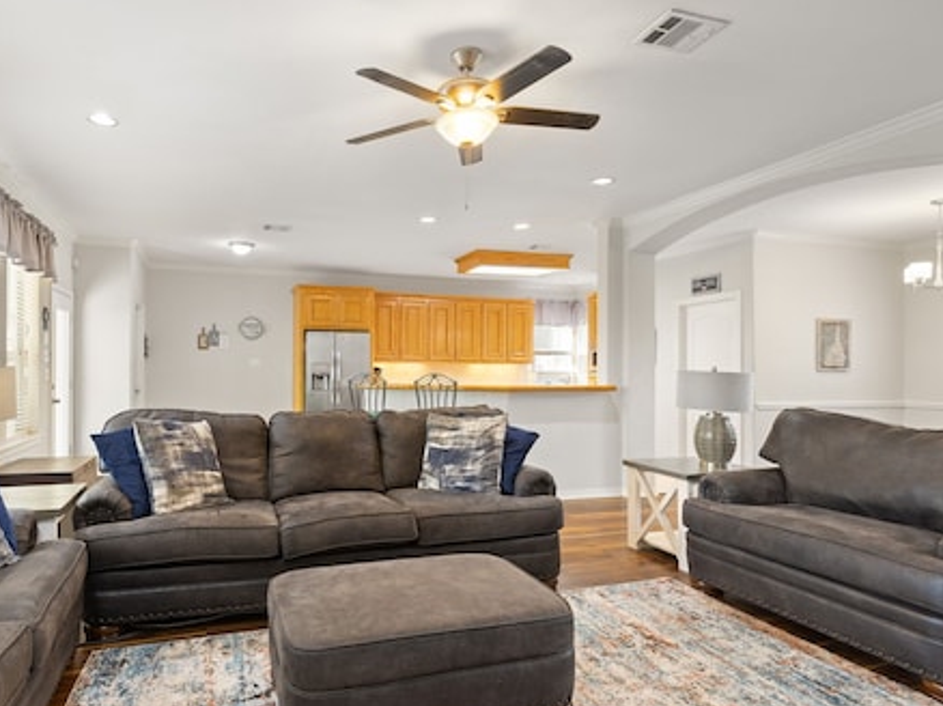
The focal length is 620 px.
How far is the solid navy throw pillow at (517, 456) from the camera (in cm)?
346.9
